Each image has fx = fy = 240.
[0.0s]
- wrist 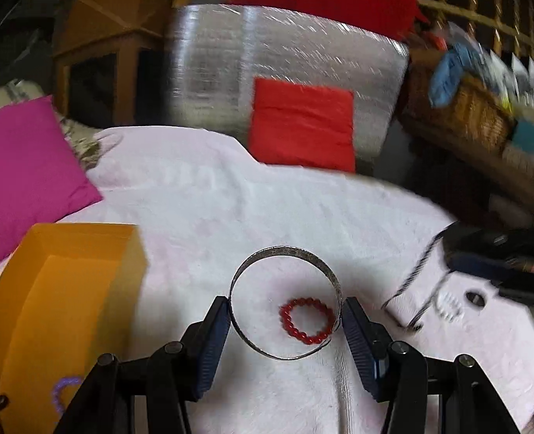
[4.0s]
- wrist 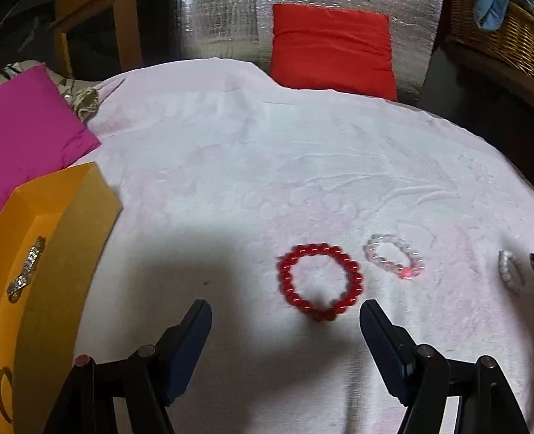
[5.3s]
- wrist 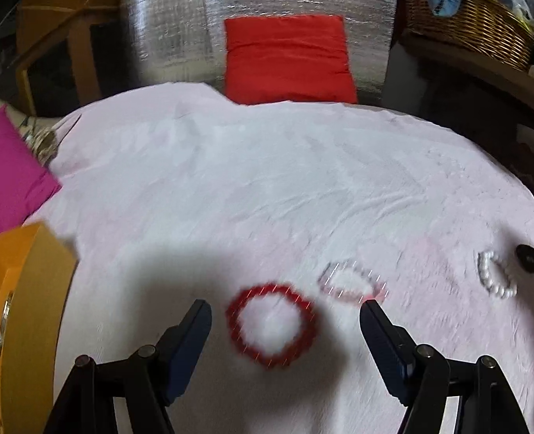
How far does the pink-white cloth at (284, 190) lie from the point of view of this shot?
Its depth is about 252 mm.
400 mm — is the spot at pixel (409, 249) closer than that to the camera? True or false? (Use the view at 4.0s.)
True.
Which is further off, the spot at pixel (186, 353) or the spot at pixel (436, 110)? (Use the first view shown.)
That would be the spot at pixel (436, 110).
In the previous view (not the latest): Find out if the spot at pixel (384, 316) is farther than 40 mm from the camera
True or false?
True.
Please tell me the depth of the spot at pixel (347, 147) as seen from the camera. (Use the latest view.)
325 mm, roughly.
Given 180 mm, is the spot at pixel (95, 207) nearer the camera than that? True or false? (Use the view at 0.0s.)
False.
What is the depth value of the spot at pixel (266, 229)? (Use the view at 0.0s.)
387 mm or so.
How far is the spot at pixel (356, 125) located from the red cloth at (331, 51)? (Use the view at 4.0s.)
Roughly 433 mm in a straight line.
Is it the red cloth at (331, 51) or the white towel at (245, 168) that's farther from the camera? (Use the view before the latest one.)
I'd go with the red cloth.
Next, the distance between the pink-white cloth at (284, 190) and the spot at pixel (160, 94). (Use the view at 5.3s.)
Somewhere around 433 mm.
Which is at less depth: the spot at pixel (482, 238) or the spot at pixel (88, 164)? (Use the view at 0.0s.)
The spot at pixel (482, 238) sits closer.
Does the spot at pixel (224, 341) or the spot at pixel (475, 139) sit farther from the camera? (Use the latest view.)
The more distant is the spot at pixel (475, 139).
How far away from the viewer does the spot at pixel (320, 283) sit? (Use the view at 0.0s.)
The spot at pixel (320, 283) sits about 295 mm away.
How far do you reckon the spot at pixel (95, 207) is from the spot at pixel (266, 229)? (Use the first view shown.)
Roughly 360 mm in a straight line.
